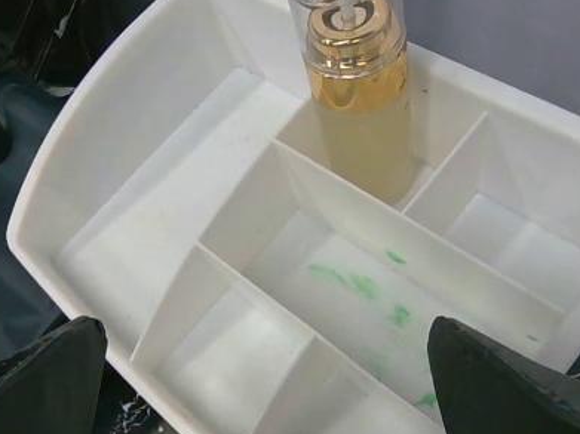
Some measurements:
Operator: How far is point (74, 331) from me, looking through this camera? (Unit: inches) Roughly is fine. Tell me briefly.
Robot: Around 5 inches.
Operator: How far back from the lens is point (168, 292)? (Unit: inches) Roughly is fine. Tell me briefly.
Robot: Approximately 9 inches.
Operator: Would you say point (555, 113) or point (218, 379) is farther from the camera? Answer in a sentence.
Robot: Point (218, 379) sits farther back.
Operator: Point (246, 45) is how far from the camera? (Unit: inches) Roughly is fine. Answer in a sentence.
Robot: It's about 12 inches away.
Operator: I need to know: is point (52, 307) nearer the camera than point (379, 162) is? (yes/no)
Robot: no
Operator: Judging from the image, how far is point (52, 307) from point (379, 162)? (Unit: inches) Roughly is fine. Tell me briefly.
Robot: Somewhere around 14 inches.
